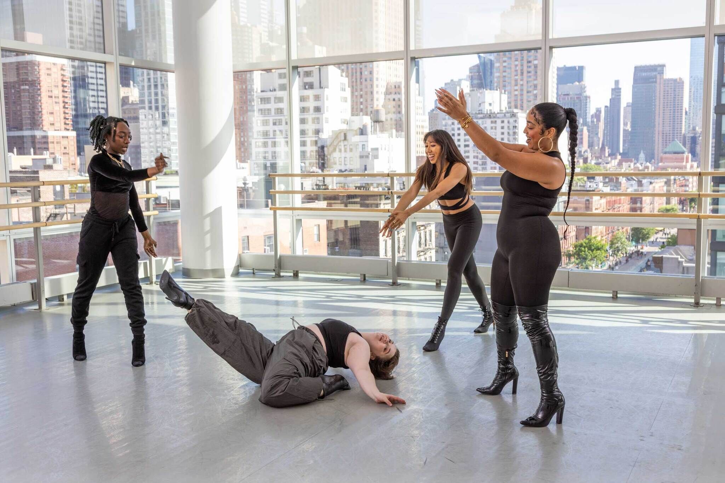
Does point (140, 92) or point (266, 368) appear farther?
point (140, 92)

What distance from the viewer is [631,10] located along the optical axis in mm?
6340

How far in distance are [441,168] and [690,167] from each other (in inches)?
119

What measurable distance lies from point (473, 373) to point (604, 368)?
77 centimetres

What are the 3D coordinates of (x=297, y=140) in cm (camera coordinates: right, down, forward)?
(-76, -118, 801)

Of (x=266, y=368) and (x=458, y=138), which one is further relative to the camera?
(x=458, y=138)

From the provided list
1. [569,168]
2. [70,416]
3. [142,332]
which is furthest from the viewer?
[569,168]

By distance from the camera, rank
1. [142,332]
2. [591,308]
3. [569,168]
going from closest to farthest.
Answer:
[142,332] < [591,308] < [569,168]

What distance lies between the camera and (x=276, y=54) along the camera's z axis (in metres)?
7.91

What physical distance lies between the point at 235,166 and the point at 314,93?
1254 millimetres

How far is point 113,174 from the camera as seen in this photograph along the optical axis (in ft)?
13.2

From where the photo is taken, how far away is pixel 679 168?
6250 mm

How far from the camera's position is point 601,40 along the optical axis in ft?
21.2

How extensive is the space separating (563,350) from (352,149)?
3982 mm

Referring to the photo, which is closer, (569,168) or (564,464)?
(564,464)

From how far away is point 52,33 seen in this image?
21.9 feet

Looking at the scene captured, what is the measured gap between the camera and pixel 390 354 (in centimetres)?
369

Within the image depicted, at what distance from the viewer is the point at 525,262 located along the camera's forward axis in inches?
119

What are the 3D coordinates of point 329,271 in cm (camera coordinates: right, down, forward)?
(-36, 32, 746)

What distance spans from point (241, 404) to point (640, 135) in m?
4.74

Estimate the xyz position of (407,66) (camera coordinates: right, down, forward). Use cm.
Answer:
(48, -185, 724)

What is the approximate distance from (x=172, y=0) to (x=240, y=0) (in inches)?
40.0

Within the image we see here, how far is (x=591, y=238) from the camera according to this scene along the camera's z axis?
6645 mm
